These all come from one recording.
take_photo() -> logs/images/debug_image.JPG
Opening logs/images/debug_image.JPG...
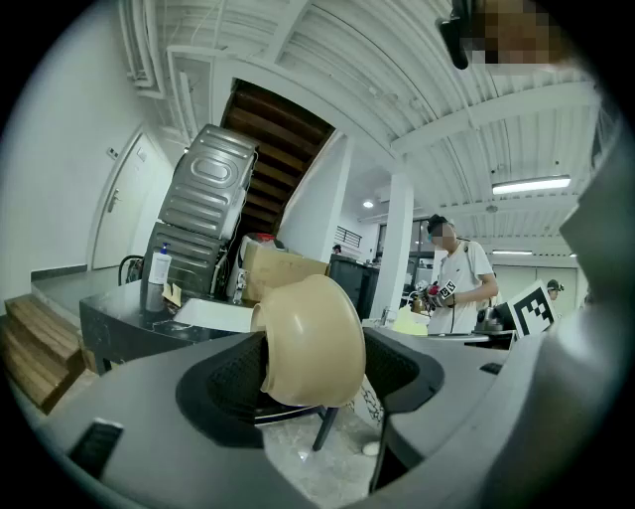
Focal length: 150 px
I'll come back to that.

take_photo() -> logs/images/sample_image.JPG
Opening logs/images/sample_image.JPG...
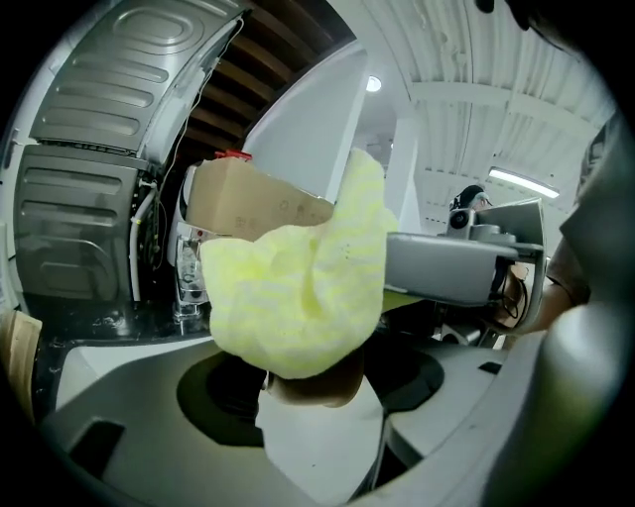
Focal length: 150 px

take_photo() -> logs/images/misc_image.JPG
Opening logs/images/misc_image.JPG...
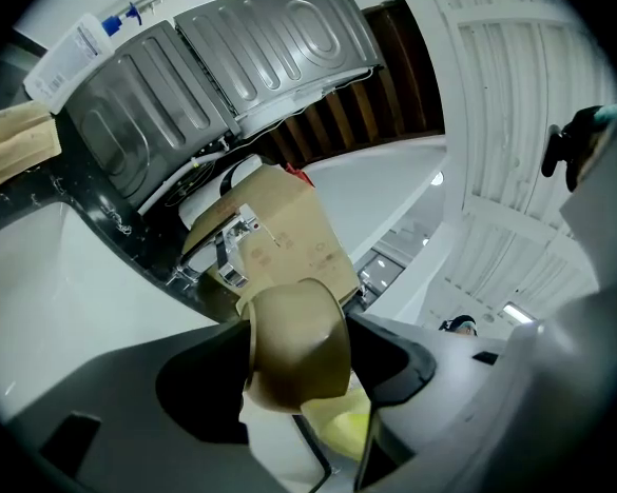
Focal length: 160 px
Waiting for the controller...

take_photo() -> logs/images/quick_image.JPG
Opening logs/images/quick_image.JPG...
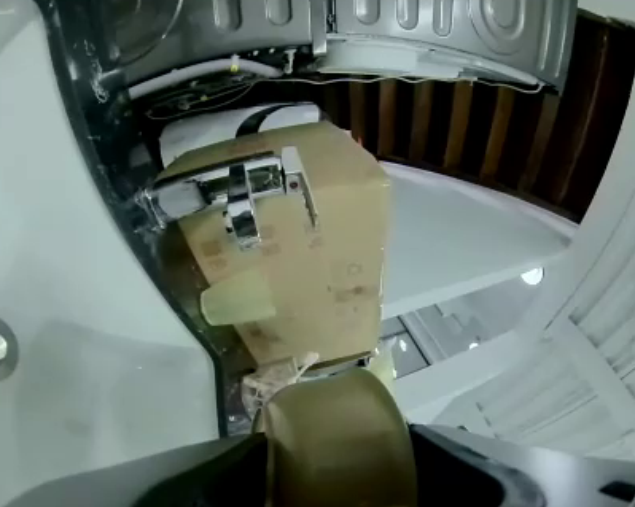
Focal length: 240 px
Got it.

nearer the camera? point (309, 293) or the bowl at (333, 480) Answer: the bowl at (333, 480)
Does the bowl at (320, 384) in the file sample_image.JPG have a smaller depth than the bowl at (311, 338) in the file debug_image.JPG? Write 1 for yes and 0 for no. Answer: 1
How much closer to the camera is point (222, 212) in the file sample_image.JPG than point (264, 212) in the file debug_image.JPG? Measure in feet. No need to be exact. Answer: 7 feet
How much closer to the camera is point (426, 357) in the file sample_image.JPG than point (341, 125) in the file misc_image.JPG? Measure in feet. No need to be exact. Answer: 4 feet
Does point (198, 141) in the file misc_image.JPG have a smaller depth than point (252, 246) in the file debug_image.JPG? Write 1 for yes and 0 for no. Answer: 1
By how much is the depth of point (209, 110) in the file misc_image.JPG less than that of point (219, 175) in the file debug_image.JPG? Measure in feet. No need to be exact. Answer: 2 feet
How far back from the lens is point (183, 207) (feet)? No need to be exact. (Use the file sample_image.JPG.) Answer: ~3 feet
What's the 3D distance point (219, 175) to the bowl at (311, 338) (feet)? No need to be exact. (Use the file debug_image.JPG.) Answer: ~4 feet
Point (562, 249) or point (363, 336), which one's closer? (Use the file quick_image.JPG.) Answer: point (363, 336)
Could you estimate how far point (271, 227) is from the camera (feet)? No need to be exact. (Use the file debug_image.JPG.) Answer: ~9 feet
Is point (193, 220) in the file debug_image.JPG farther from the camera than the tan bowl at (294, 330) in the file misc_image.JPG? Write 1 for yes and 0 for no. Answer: 1
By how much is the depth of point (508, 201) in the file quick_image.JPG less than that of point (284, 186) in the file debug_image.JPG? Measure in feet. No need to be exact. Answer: 2 feet
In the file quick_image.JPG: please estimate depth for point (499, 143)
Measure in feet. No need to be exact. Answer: ~4 feet
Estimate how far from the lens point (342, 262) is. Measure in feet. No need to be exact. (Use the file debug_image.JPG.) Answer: ~5 feet
